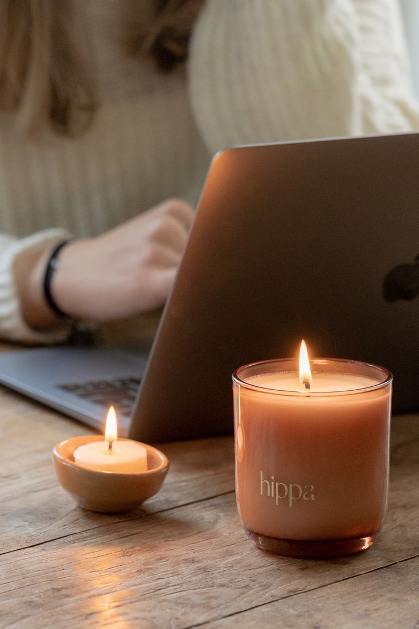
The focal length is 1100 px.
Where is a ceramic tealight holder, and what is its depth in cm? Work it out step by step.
Pixel: (108, 482)
Edges: (55, 471), (161, 486)
Apparent size = √((161 − 55)² + (486 − 471)²) = 107 px
Real size ≈ 5.9 cm
Depth = focal length × real size ÷ apparent size = 1100 × 5.9 ÷ 107 = 60.7 cm
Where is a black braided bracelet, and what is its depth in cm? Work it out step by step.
Pixel: (48, 277)
Edges: (53, 311), (58, 242)
Apparent size = √((58 − 53)² + (311 − 242)²) = 69 px
Real size ≈ 6.5 cm
Depth = focal length × real size ÷ apparent size = 1100 × 6.5 ÷ 69 = 103.6 cm
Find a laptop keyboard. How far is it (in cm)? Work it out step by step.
Pixel: (107, 392)
Edges: (57, 386), (136, 395)
Apparent size = √((136 − 57)² + (395 − 386)²) = 80 px
Real size ≈ 5.5 cm
Depth = focal length × real size ÷ apparent size = 1100 × 5.5 ÷ 80 = 75.6 cm
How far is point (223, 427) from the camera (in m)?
0.72
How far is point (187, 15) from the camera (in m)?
1.28
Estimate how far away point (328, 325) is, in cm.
68.4
